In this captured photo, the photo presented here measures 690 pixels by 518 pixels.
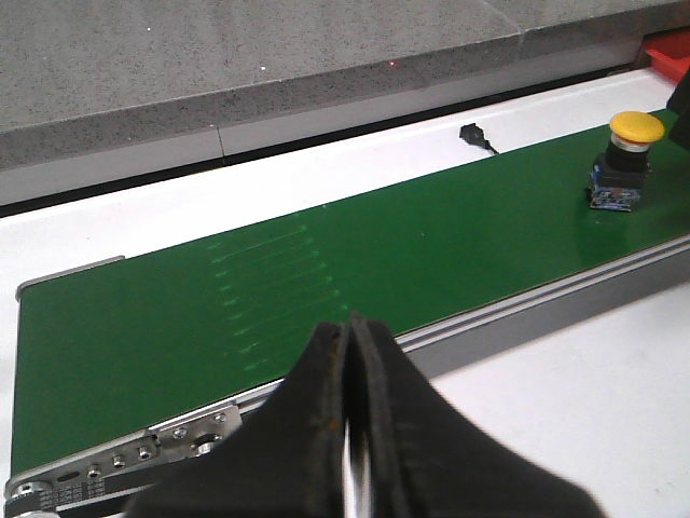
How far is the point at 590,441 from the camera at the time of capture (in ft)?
1.219

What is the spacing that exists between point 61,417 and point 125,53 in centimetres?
44.1

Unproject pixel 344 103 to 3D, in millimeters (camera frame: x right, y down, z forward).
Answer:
(-2, -153, 614)

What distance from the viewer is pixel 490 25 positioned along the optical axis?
643mm

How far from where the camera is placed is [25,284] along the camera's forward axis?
401mm

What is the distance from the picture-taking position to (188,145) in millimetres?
584

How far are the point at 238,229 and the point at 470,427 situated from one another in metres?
0.379

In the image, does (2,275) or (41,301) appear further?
(2,275)

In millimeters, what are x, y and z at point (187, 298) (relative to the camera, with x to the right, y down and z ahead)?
(-116, 46, 387)

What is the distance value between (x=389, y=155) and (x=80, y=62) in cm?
36.6

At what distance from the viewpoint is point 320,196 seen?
571 millimetres

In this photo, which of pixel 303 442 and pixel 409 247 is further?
pixel 409 247

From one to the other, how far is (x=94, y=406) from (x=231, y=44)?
1.453ft

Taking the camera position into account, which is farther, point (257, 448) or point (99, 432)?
point (99, 432)

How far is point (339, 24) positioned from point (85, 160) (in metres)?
0.337

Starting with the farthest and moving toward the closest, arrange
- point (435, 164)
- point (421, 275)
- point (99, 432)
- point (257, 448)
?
point (435, 164)
point (421, 275)
point (99, 432)
point (257, 448)

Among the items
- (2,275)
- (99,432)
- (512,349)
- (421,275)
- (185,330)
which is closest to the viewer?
(99,432)

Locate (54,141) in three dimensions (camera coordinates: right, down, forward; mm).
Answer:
(-287, -92, 525)

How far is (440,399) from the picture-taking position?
8.4 cm

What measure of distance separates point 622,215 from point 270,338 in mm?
298

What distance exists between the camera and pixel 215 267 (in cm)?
40.8

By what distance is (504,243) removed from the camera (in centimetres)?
41.5

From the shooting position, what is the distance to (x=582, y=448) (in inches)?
14.52
